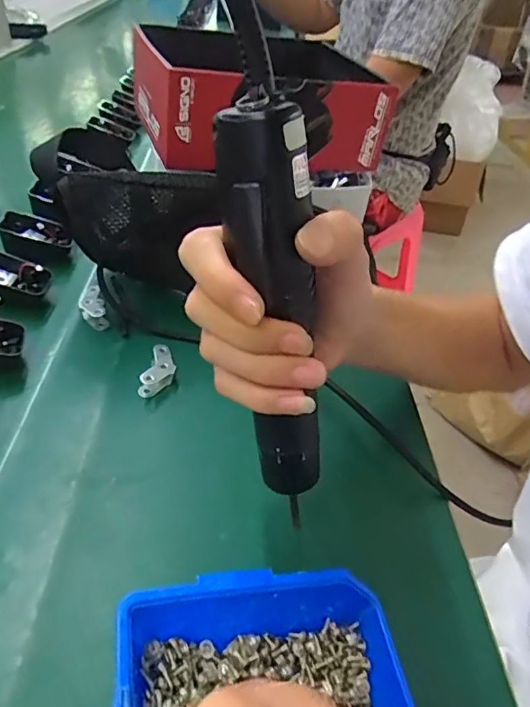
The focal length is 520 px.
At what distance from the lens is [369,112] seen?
1.761 feet

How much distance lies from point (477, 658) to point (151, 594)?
0.643 feet

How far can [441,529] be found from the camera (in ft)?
1.156

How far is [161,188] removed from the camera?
16.54 inches

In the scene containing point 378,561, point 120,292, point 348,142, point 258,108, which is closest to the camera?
point 258,108

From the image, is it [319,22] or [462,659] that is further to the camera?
[319,22]

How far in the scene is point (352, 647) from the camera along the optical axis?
0.245 meters

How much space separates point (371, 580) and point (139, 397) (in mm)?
211

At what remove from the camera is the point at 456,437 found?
1392mm

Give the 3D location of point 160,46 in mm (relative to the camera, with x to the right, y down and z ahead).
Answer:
(-115, -337, 573)

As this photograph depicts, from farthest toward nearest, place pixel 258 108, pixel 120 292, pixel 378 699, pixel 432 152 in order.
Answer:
1. pixel 432 152
2. pixel 120 292
3. pixel 378 699
4. pixel 258 108

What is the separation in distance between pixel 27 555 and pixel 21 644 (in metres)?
0.047

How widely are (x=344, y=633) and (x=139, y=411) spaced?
21.2cm

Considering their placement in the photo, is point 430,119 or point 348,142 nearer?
point 348,142

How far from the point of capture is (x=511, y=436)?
4.236 feet

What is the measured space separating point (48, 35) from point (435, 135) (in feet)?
3.412

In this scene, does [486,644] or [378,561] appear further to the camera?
[378,561]

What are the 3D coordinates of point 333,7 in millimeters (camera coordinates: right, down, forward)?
(168, -846, 1277)

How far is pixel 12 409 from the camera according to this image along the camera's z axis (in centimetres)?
38.7

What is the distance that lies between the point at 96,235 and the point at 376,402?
26.7 cm

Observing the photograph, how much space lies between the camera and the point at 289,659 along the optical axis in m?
0.244

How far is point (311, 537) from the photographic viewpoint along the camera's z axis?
14.78 inches

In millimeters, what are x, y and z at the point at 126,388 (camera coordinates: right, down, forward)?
(-108, 27, 405)
